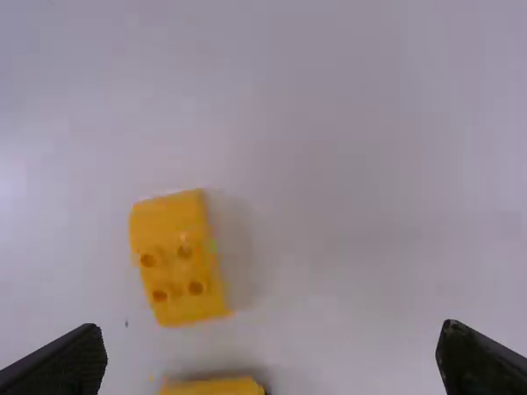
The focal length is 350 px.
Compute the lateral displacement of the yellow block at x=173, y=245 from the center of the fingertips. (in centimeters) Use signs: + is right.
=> -3.8
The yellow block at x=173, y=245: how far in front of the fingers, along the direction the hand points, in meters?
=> 0.048
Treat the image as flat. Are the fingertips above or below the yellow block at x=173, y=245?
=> below
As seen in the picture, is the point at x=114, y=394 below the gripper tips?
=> yes
